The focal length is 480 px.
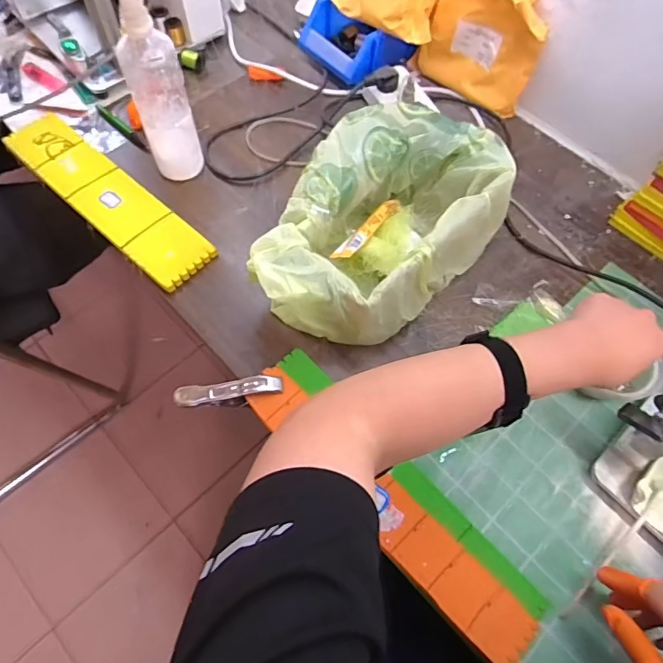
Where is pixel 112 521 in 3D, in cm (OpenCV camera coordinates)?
(-48.4, 42.0, 105.6)

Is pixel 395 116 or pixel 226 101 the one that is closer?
pixel 395 116

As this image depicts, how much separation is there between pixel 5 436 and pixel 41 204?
2.148 feet

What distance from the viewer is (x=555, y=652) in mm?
440

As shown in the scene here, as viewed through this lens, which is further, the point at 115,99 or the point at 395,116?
the point at 115,99

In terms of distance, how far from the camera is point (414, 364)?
359 millimetres

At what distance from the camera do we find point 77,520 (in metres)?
1.058

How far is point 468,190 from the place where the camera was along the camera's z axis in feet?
1.792

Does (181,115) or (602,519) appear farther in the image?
(181,115)

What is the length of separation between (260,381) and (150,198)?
0.299m

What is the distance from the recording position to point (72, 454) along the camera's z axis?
110.0 centimetres

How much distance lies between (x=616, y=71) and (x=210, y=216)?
0.553 metres

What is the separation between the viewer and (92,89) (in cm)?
69.1

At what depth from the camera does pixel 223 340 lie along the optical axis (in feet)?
1.810

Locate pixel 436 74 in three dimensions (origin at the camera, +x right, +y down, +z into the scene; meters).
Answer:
(0.159, -0.391, 0.728)

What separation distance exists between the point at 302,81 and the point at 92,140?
31.4 centimetres

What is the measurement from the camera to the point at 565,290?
589 millimetres

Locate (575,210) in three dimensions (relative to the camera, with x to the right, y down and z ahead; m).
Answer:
(0.327, -0.162, 0.641)

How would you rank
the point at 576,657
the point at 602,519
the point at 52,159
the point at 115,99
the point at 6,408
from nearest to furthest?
the point at 576,657
the point at 602,519
the point at 52,159
the point at 115,99
the point at 6,408

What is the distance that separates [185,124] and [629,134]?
579mm

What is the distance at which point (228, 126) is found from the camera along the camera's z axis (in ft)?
2.187

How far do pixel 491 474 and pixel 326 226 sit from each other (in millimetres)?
316

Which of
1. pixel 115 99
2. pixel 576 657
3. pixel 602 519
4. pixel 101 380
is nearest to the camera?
pixel 576 657
